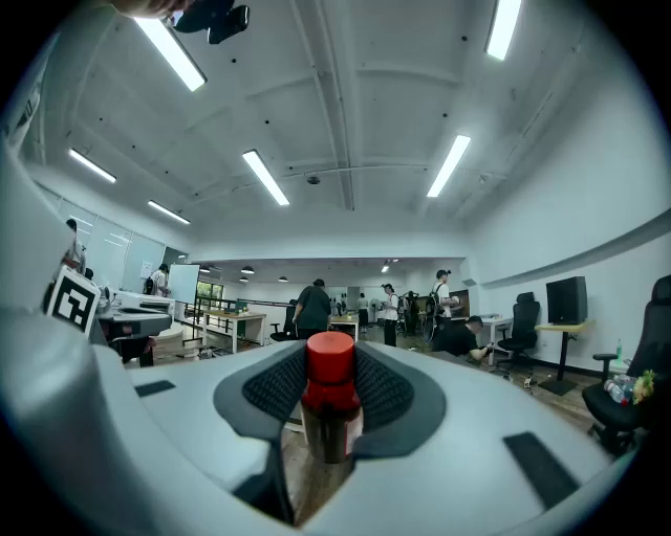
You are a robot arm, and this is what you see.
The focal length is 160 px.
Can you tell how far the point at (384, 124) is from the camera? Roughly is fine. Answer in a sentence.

I'd estimate 1.8 m.

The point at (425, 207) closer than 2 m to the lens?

no

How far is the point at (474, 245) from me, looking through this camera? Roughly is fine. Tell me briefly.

About 2.9 m from the camera.

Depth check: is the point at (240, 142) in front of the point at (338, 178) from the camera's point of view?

yes

